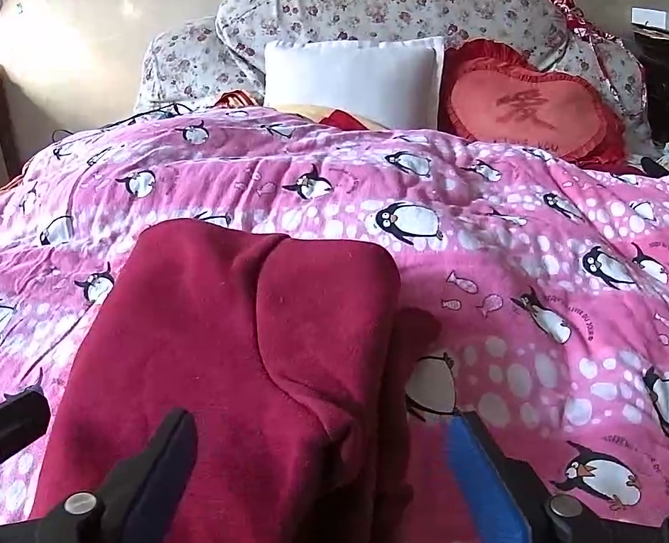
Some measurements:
[request] red heart cushion visible? (Y/N)
[reply] Y.
